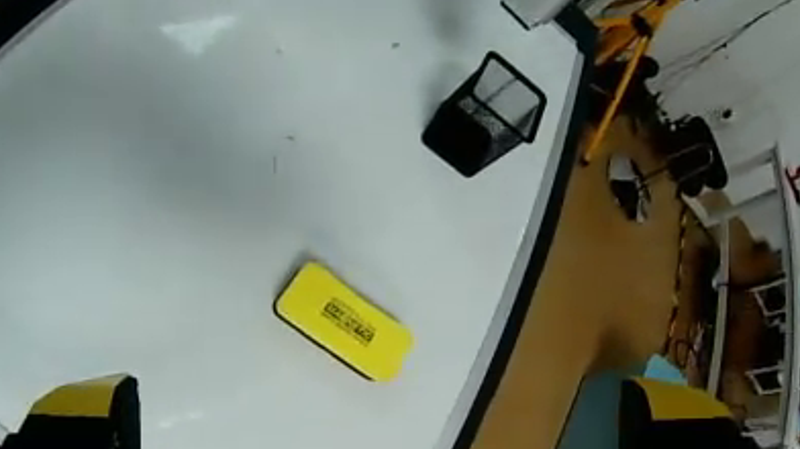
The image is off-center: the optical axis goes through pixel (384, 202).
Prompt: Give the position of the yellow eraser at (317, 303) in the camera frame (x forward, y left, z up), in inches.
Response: (12.7, 1.9, -3.1)

